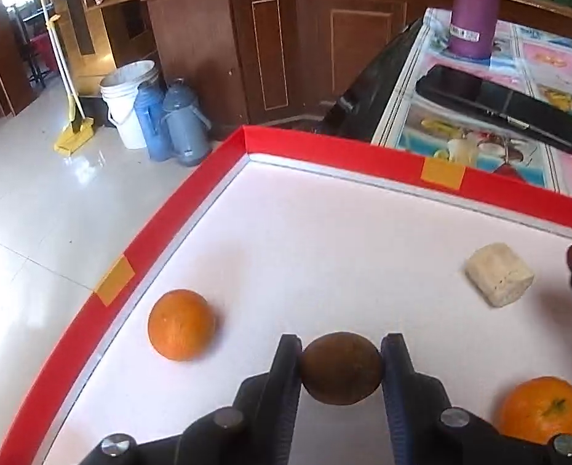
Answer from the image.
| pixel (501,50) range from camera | 17.6 in |
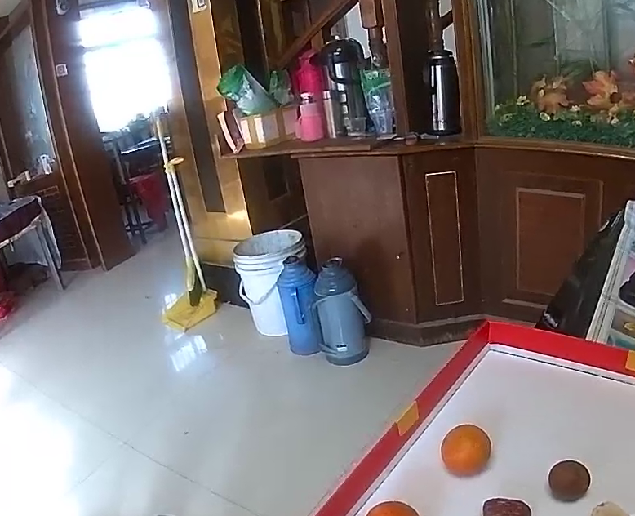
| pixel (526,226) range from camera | 60.9 in |
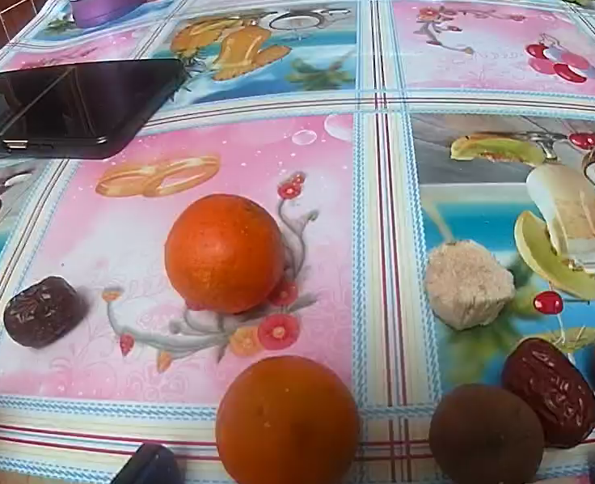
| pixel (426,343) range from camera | 5.0 in |
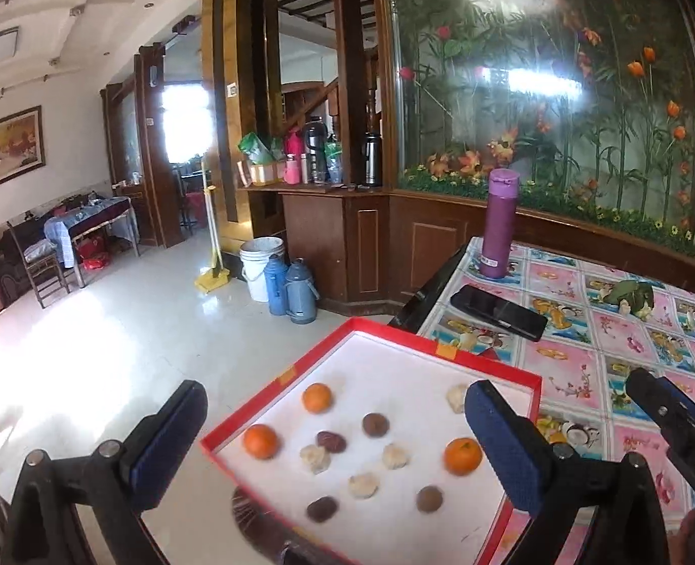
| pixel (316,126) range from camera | 69.3 in |
